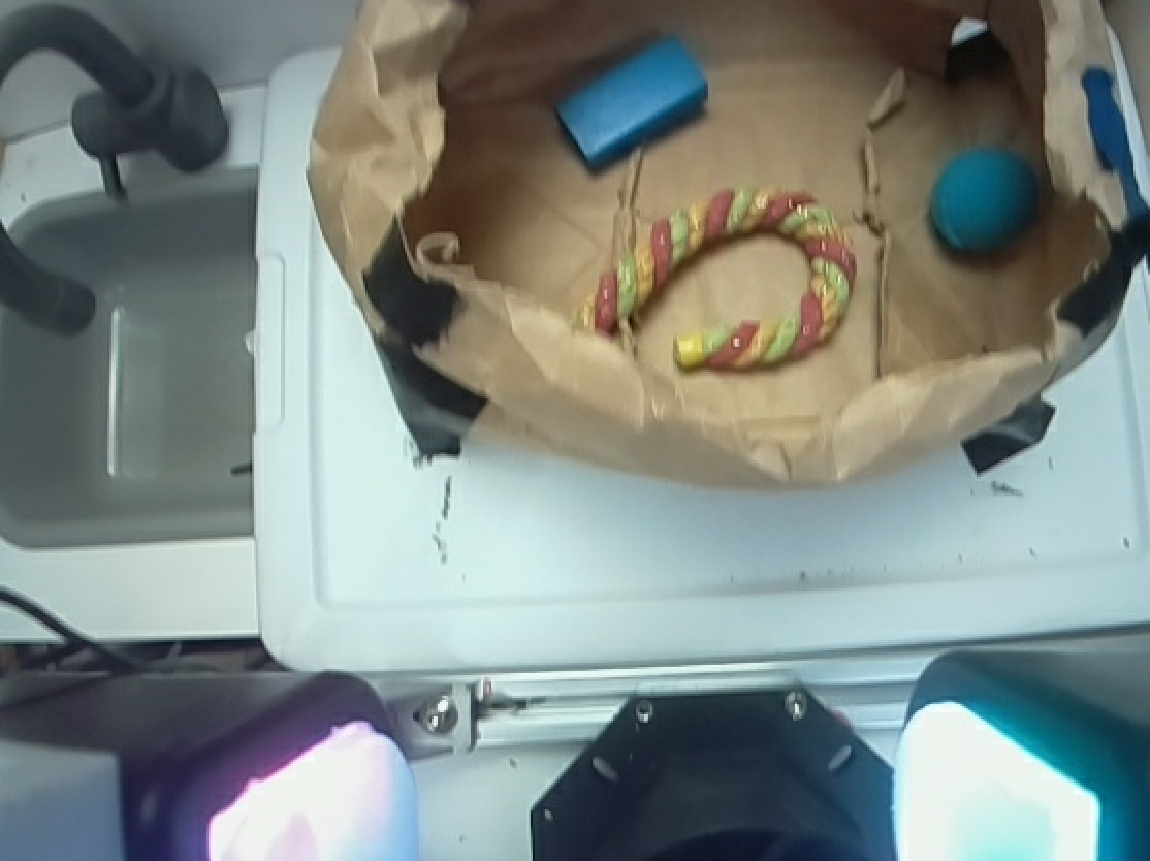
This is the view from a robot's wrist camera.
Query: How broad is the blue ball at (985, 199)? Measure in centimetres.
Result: 4.1 cm
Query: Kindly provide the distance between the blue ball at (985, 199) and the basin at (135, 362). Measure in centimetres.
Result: 42.9 cm
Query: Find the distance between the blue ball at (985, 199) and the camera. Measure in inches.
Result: 10.2 in
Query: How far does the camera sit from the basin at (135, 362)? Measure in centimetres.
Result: 36.2 cm
